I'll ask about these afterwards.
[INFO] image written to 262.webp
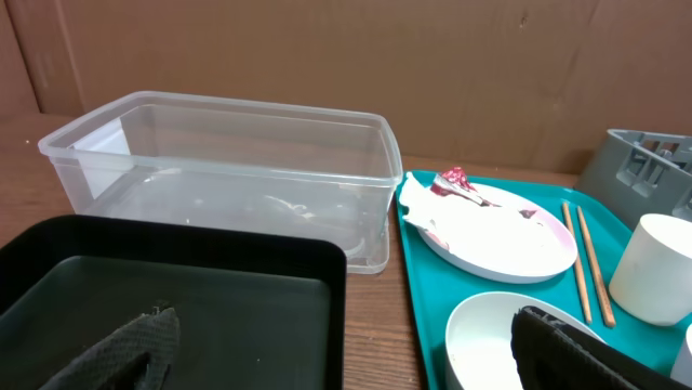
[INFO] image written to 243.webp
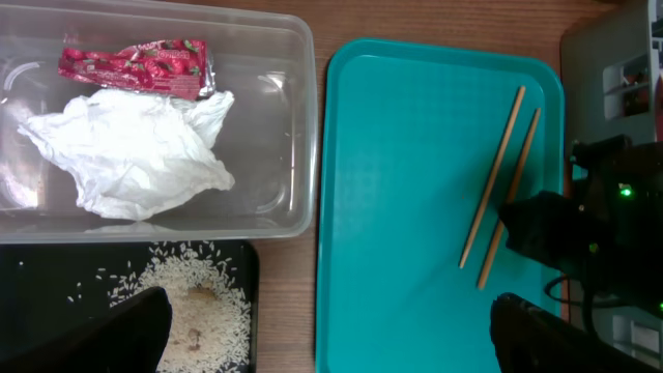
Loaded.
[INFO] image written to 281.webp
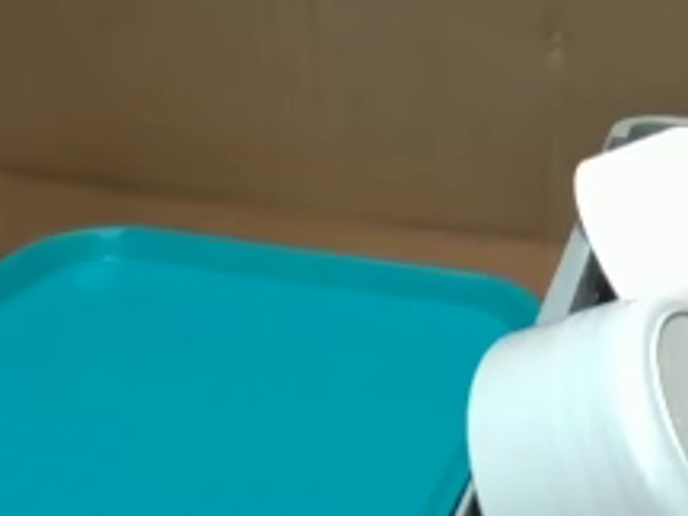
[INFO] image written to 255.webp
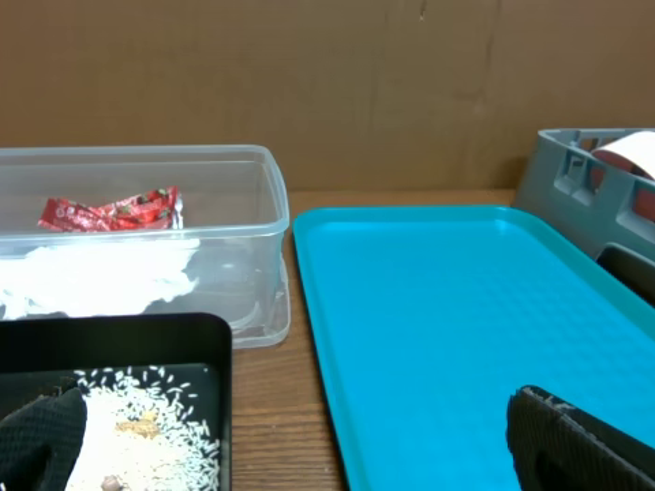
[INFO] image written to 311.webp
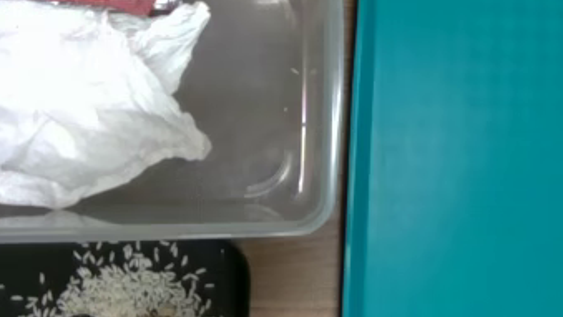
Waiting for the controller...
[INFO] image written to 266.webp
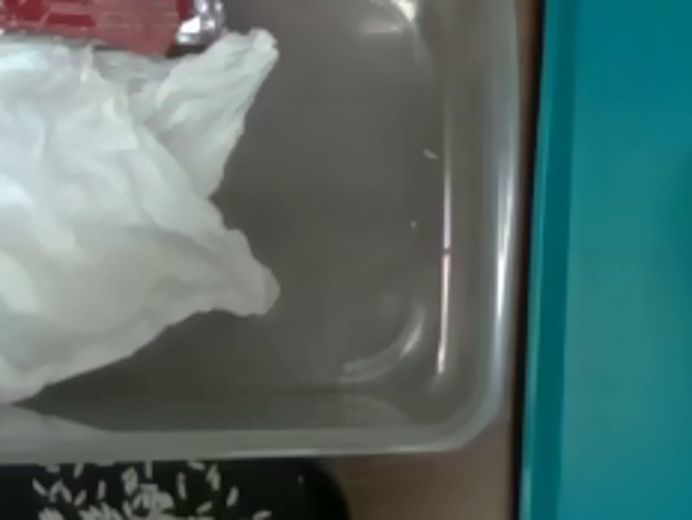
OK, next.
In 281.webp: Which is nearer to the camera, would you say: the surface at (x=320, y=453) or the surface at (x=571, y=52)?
The surface at (x=320, y=453)
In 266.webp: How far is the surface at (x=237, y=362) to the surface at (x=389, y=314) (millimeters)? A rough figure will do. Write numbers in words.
Sixty millimetres
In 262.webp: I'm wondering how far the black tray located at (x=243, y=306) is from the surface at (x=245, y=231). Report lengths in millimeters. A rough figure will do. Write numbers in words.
Sixty-four millimetres
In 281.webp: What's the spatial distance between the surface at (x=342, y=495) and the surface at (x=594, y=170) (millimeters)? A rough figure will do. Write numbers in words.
One hundred sixty-five millimetres
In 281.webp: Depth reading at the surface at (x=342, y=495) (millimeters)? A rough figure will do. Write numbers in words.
Four hundred seventeen millimetres
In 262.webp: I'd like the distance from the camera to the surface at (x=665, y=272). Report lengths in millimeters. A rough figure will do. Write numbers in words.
Two hundred ninety-nine millimetres
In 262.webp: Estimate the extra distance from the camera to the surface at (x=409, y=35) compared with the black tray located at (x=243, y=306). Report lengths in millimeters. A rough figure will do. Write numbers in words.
Two hundred thirty-four millimetres
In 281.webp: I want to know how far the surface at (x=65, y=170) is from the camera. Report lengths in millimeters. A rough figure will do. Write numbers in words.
Seven hundred eighty-five millimetres
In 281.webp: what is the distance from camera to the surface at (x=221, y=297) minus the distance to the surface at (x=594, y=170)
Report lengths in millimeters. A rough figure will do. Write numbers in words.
One hundred eighty-one millimetres
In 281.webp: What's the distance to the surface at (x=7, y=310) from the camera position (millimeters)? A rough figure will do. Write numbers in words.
Five hundred eighty-six millimetres
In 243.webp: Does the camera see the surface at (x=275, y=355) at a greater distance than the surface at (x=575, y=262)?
Yes
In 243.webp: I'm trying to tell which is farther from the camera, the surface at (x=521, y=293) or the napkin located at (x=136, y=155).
The surface at (x=521, y=293)
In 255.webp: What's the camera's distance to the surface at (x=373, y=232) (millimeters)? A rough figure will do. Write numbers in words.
Five hundred thirty millimetres
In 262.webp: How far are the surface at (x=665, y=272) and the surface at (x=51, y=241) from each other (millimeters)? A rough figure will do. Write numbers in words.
Five hundred thirty-five millimetres
